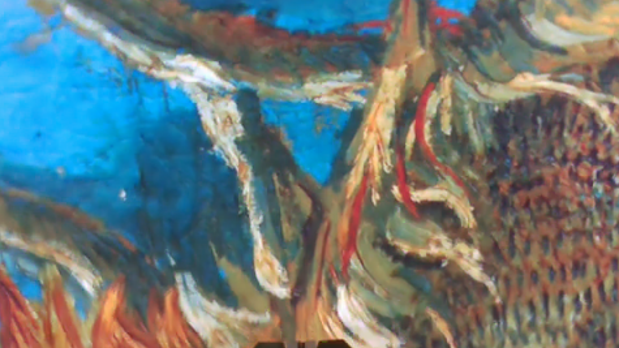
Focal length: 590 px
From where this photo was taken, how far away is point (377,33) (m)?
approximately 0.309 m
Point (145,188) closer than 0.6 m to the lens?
yes
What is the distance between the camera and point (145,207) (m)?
approximately 0.311 m
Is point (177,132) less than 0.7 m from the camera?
yes
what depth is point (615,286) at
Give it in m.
approximately 0.303 m
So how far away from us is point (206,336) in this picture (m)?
approximately 0.308 m
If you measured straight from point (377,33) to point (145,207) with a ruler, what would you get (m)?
approximately 0.152 m
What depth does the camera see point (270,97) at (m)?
approximately 0.311 m
